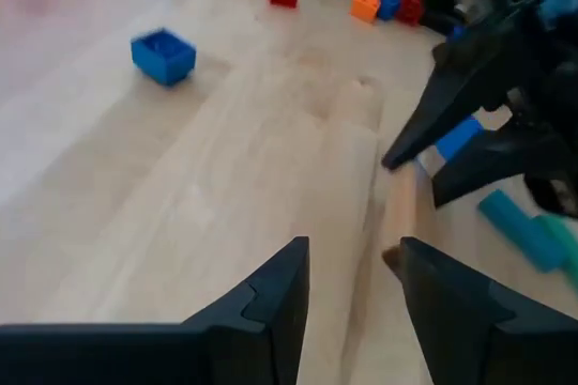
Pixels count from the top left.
What's the left-right and up-down distance between where the gripper is pointing and the small blue block seen at (163, 55)? Answer: 12.5 cm left, 6.6 cm up
how far forward must the claw go to be level with the small blue block seen at (163, 55) Answer: 17.5 cm
